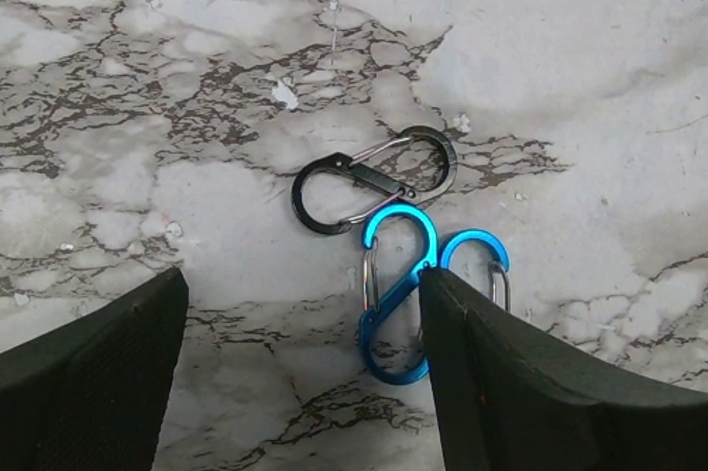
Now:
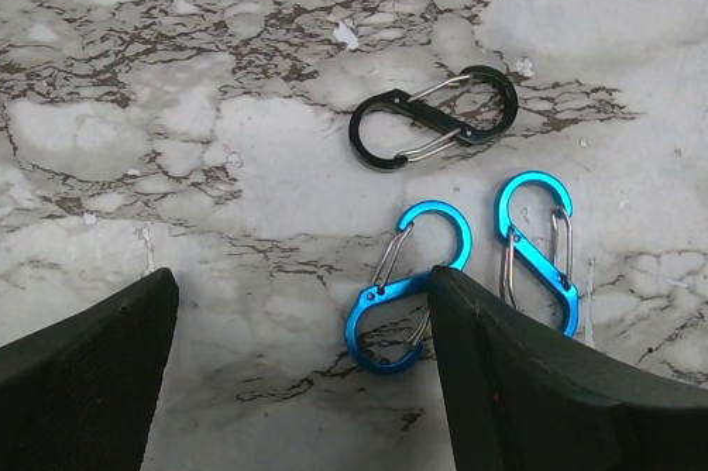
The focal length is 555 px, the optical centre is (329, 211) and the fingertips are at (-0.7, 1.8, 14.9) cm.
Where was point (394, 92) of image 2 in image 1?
[335, 155]
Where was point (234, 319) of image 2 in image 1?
[181, 393]
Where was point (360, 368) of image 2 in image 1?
[311, 433]
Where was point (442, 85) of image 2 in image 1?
[382, 148]
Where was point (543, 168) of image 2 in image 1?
[481, 224]
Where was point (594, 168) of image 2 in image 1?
[529, 220]
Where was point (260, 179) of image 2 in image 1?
[202, 248]
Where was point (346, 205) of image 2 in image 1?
[290, 270]
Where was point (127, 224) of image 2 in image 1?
[63, 303]
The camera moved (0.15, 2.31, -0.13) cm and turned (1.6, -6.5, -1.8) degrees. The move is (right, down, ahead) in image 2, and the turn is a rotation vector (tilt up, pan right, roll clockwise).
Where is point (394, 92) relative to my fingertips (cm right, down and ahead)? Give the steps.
Same point in image 1: (335, 155)
Lens distortion: small
Corrected for the turn = (335, 155) rotated by (-1.6, 6.5, 1.8) degrees = (400, 171)
Disparity in y = 171 - 92 = 79 px
Pixels from centre = 171 - 211 = -40 px
Depth = (focal length * move down - pixels from centre * move ahead) / disparity = (555 * 2.31 - (-40) * (-0.13)) / 79 = (1282.05 - 5.2) / 79 = 1276.85 / 79 = 16.2 cm
Right of the camera = (x - centre x) * depth / focal length = (394 - 329) * 16.2 / 555 = 1.9 cm
Down from the camera = (y - centre y) * depth / focal length = (92 - 211) * 16.2 / 555 = -3.5 cm
Offset = (right, down, depth) - fingertips = (1.9, -3.5, 16.2) - (-0.7, 1.8, 14.9) = (2.6, -5.3, 1.3) cm
Is that point where the fingertips would close? no
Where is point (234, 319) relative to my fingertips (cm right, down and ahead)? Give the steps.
Same point in image 1: (181, 393)
Lens distortion: small
Corrected for the turn = (181, 393) rotated by (-1.6, 6.5, 1.8) degrees = (240, 402)
Disparity in y = 402 - 319 = 83 px
Pixels from centre = 402 - 211 = 191 px
Depth = (focal length * move down - pixels from centre * move ahead) / disparity = (555 * 2.31 - 191 * (-0.13)) / 83 = (1282.05 - (-24.83)) / 83 = 1306.88 / 83 = 15.7 cm
Right of the camera = (x - centre x) * depth / focal length = (234 - 329) * 15.7 / 555 = -2.7 cm
Down from the camera = (y - centre y) * depth / focal length = (319 - 211) * 15.7 / 555 = 3.1 cm
Offset = (right, down, depth) - fingertips = (-2.7, 3.1, 15.7) - (-0.7, 1.8, 14.9) = (-2.0, 1.3, 0.8) cm
Is that point where the fingertips would close? maybe
